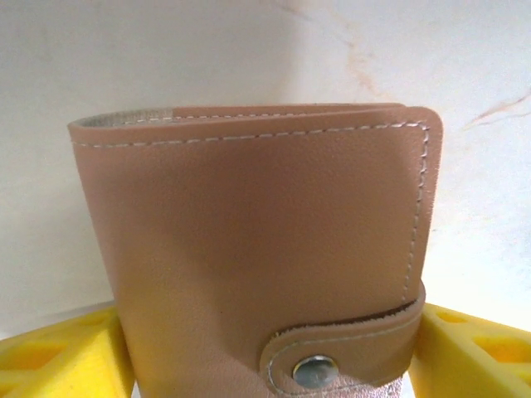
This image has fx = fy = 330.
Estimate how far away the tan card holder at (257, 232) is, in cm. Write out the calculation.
Actual size ≈ 7.1 cm
Edges: (101, 250), (426, 250)
Size in pixels = 426 - 101 = 325 px
Depth = focal length * actual size / size in pixels = 330 * 7.1 / 325 = 7.2 cm
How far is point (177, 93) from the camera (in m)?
0.079
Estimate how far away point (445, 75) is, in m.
0.087
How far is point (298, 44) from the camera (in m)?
0.079
